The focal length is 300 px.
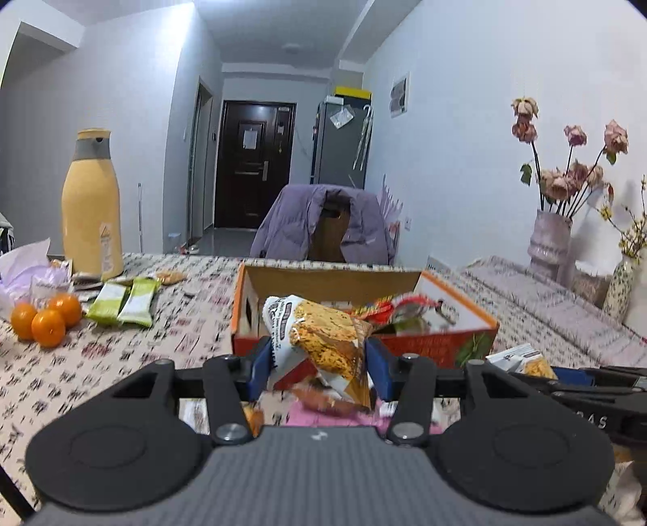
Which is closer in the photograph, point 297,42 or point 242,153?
point 297,42

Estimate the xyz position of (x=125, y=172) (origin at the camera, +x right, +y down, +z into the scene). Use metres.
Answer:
(-1.828, -0.914, 2.306)

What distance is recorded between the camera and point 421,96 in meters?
1.806

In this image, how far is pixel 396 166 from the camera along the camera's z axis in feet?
7.573

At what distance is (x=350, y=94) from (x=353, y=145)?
637mm

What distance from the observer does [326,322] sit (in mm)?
152

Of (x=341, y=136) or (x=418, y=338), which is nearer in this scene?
(x=418, y=338)

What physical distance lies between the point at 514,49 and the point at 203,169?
386.9 centimetres

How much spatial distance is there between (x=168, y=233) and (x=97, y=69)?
1996mm

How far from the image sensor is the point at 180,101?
2463 millimetres

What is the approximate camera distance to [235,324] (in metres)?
0.290

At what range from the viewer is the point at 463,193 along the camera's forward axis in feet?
4.586

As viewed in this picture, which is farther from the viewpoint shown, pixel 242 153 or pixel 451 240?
pixel 242 153

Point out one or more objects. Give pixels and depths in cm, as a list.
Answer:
- cracker packet (324, 340): 14.0 cm
- tall yellow bottle (91, 206): 45.1 cm
- open orange-red cardboard box (429, 344): 31.9 cm

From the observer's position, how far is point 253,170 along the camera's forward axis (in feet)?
15.056

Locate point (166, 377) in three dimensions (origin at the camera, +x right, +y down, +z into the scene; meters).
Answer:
(-0.047, 0.033, 0.079)

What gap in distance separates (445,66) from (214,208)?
4128mm

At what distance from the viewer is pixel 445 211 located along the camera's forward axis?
1.591 m
